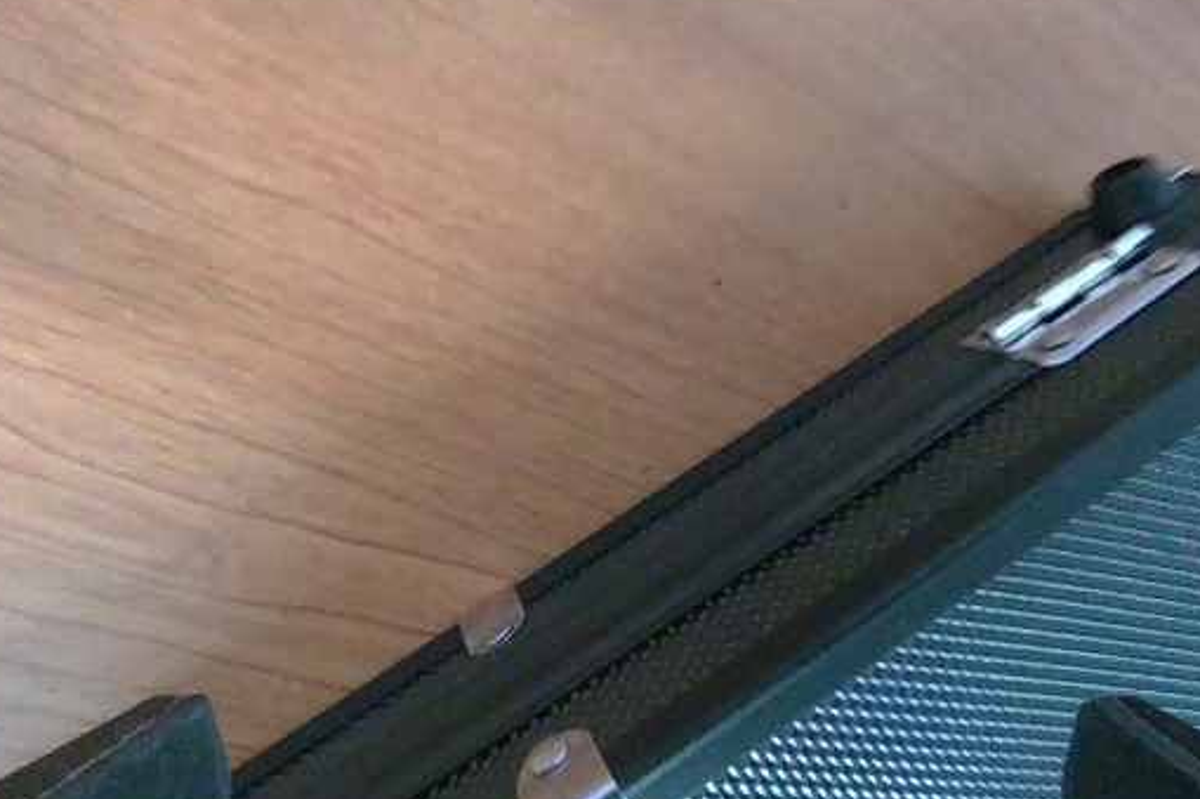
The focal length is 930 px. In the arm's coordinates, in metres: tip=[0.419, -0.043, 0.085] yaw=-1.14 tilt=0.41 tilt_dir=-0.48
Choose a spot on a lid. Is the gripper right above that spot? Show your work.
Lid: at (1118, 632)
Going straight down, the gripper lands at: (512, 544)
Gap right in the picture ≈ 0.072 m
Gap up in the picture ≈ 0.000 m
Picture right, in the arm's axes = (cos(yaw), sin(yaw)) = (cos(-1.14), sin(-1.14)) = (0.418, -0.909)
Picture up, in the arm's axes = (-sin(yaw), cos(yaw)) = (0.909, 0.418)
Move = gap right × picture right + gap up × picture up = 0.072 × (0.418, -0.909) + 0.000 × (0.909, 0.418) = (0.030, -0.065) m
Goal = tip + move = (0.419, -0.043) + (0.030, -0.065) = (0.449, -0.108) m
Distance to move = √(0.030² + (-0.065)²) = 0.072 m
Lined up (within 0.02 m)? 0.072 ≥ 0.02, so no
